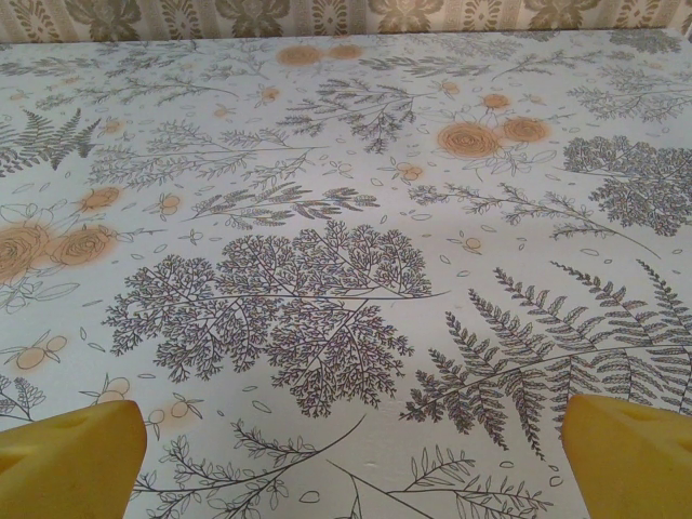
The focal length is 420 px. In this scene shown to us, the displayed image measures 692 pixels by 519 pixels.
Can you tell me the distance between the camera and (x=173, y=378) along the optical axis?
7.01 inches

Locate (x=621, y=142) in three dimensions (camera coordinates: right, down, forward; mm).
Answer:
(179, -77, 275)

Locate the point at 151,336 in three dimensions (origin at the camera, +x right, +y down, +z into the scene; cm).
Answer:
(-9.0, 3.5, 19.2)

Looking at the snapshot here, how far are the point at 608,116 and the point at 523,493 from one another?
10.45 inches

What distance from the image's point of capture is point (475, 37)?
38.3 cm

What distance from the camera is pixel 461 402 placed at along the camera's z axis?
0.167 metres

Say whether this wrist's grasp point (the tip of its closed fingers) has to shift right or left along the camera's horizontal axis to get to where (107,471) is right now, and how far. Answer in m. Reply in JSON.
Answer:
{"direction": "left", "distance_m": 0.048}

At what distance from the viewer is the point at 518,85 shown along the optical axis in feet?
1.067

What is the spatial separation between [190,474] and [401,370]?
90 mm

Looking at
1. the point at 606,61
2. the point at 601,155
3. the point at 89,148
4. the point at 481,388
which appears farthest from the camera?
the point at 606,61

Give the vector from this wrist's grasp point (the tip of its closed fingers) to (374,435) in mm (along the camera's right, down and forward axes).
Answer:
(9, 31, 67)

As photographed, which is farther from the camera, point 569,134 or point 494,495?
point 569,134

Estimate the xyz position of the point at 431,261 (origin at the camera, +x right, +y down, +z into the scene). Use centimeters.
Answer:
(4.2, 0.1, 21.5)

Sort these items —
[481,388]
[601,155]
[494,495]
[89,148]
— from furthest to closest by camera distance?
[89,148], [601,155], [481,388], [494,495]

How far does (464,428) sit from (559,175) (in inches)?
6.73

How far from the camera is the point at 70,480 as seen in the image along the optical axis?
0.071 meters

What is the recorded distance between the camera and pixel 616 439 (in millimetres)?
77

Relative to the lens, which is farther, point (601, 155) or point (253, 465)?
point (601, 155)

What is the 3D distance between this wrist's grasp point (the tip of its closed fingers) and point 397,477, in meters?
0.073

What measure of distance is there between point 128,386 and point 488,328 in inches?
6.21

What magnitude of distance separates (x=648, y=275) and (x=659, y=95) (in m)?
0.187

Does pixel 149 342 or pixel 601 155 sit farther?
pixel 601 155

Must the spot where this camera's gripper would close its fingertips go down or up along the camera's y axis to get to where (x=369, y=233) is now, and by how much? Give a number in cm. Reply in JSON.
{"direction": "up", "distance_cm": 5.0}

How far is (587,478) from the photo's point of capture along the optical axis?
0.282ft

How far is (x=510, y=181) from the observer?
253 mm

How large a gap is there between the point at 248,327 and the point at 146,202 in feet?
0.374

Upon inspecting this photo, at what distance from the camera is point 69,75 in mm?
360
